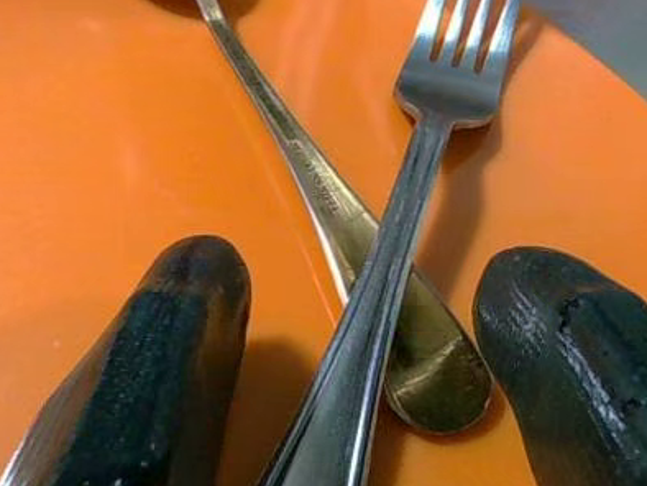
Depth of the spot at pixel (x=616, y=232) from the viewer?
Around 13.7 cm
Please report the distance between the lens and the spot at pixel (x=263, y=352).
Around 10.4 cm
I want to know how far the spot at pixel (x=286, y=467) is from the spot at pixel (x=69, y=293).
Around 4.6 cm
Give me the range from the camera to the spot at pixel (x=503, y=120).
Around 15.6 cm
Tell me the distance from the viewpoint to the spot at pixel (x=475, y=50).
Around 16.0 cm
Does the spot at pixel (x=610, y=445) lie farther from the camera than the spot at pixel (x=286, y=467)? Answer yes or no.
No
How far is the spot at pixel (x=69, y=293) from where the picture was taken?
Around 10.9 cm
The spot at pixel (x=616, y=232) is how far from the spot at pixel (x=503, y=120)?
Around 3.7 cm
